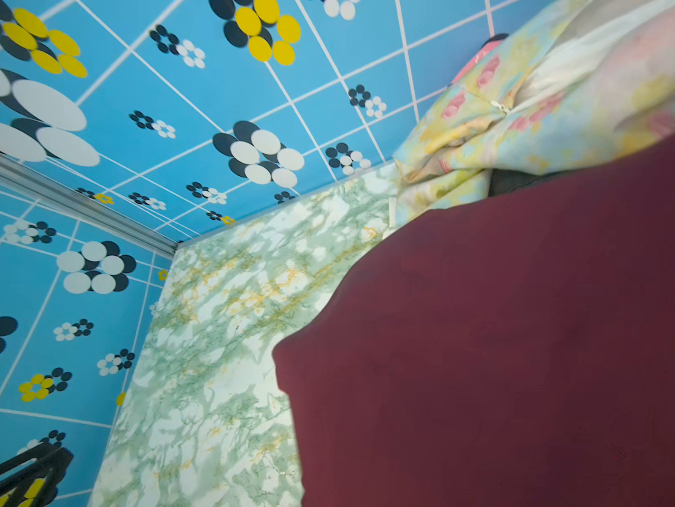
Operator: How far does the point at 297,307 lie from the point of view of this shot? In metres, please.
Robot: 0.503 metres
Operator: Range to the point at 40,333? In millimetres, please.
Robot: 668 millimetres
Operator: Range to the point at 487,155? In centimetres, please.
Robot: 24.5 centimetres
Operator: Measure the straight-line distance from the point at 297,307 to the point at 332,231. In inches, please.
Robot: 5.6 inches
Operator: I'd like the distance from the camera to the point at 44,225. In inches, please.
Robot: 27.5 inches
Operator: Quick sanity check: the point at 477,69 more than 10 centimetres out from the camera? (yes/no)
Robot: Yes
